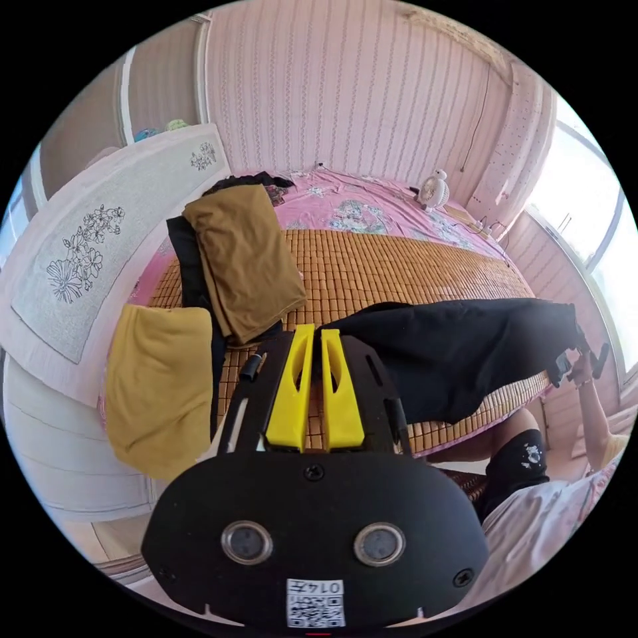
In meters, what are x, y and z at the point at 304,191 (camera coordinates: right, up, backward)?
(-0.104, 0.858, -1.019)

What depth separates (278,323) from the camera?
441mm

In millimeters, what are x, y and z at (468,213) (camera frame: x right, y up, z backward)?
(1359, 1024, -1212)

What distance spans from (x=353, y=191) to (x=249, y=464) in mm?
1429

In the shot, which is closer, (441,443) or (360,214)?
(441,443)

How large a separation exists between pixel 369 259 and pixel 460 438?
0.662 metres

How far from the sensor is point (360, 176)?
1.306 meters

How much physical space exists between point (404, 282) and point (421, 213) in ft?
2.523

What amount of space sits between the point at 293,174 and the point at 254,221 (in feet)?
4.356

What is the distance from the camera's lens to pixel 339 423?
65mm

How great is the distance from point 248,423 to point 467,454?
939mm

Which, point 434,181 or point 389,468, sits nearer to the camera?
point 389,468

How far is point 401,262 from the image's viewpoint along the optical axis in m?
0.688

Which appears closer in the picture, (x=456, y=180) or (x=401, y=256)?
(x=401, y=256)

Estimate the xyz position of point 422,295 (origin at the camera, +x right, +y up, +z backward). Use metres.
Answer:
(0.362, 0.105, -0.604)

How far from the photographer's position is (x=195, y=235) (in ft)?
1.087

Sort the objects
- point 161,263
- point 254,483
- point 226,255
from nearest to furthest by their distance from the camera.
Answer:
point 254,483 < point 226,255 < point 161,263

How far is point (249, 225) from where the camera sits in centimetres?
36.3

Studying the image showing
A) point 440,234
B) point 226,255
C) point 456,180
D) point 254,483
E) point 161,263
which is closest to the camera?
point 254,483

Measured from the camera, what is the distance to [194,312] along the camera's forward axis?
9.95 inches

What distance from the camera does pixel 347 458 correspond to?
0.049 m

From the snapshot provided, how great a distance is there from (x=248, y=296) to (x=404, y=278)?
545mm

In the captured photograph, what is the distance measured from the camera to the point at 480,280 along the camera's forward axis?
701 millimetres
